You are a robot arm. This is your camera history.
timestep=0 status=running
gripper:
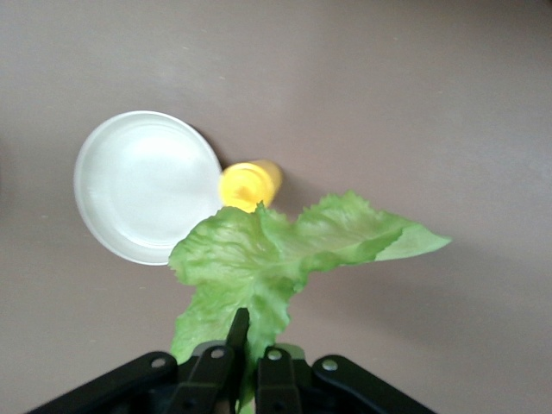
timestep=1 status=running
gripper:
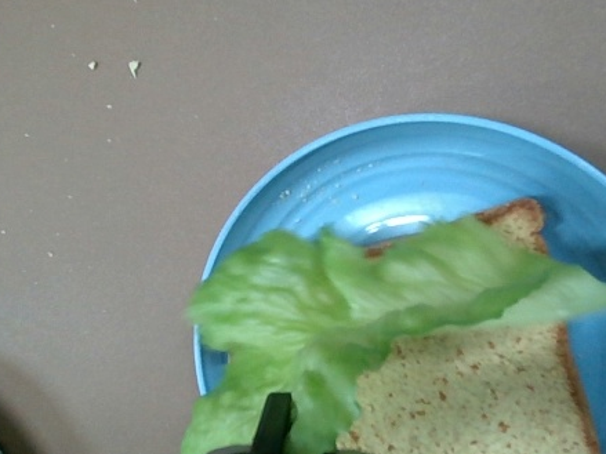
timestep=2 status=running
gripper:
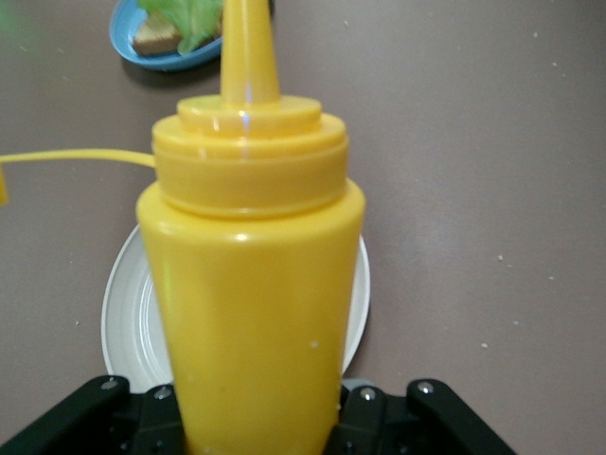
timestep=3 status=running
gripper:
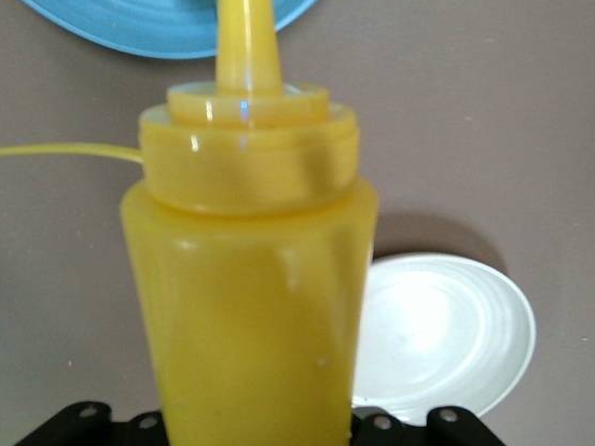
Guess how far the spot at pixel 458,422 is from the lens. The spot at pixel 458,422 appears at a camera distance of 3.8 in.
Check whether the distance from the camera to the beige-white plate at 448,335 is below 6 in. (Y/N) N
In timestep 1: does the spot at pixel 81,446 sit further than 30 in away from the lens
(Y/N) N
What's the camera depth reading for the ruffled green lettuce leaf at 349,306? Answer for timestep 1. The distance between the lens and the ruffled green lettuce leaf at 349,306 is 7.6 in.
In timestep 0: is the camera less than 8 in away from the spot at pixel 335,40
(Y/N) N
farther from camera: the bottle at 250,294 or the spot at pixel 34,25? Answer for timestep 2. Of the pair the bottle at 250,294 and the spot at pixel 34,25, the one farther out is the spot at pixel 34,25.
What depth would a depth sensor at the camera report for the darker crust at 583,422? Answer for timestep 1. The estimated depth of the darker crust at 583,422 from the camera is 7.5 in.
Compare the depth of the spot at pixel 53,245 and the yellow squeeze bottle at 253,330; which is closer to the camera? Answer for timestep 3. Comparing how far the spot at pixel 53,245 and the yellow squeeze bottle at 253,330 are from the camera, the nearer is the yellow squeeze bottle at 253,330.
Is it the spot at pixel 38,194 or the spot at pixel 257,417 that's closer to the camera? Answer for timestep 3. Depth-wise, of the spot at pixel 38,194 and the spot at pixel 257,417, the nearer is the spot at pixel 257,417.
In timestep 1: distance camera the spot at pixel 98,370 The spot at pixel 98,370 sits 12.1 in from the camera.
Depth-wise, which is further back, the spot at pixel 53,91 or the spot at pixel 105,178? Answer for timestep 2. For the spot at pixel 53,91 versus the spot at pixel 105,178, the deeper object is the spot at pixel 53,91.
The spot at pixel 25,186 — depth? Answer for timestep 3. The distance between the lens and the spot at pixel 25,186 is 9.9 in.
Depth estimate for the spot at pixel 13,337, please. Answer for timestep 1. The spot at pixel 13,337 sits 13.0 in from the camera.
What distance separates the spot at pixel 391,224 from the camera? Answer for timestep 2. In camera coordinates, the spot at pixel 391,224 has a depth of 10.7 in.
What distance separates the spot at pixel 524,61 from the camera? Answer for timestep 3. The camera sees the spot at pixel 524,61 at a depth of 9.2 in.
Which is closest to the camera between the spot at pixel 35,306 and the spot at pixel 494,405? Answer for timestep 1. Comparing how far the spot at pixel 35,306 and the spot at pixel 494,405 are from the camera, the nearer is the spot at pixel 494,405.
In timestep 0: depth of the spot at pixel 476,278 The spot at pixel 476,278 is at a depth of 16.5 in.
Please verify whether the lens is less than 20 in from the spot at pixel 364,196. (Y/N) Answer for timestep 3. Y
